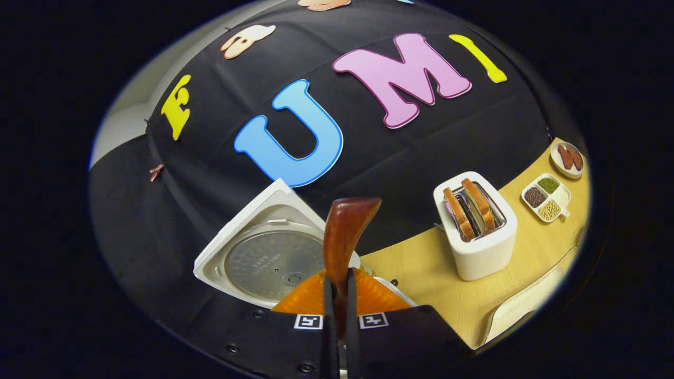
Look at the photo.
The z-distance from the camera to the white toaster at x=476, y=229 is 211 mm.
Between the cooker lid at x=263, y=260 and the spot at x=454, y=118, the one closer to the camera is the cooker lid at x=263, y=260.
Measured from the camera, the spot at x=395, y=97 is 369 mm away.
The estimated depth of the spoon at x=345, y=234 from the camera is 98 mm.
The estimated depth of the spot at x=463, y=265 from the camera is 213 mm.
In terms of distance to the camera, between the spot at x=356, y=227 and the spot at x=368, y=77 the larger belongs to the spot at x=368, y=77.
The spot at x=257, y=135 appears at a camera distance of 466 mm.
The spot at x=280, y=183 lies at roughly 187 mm from the camera.
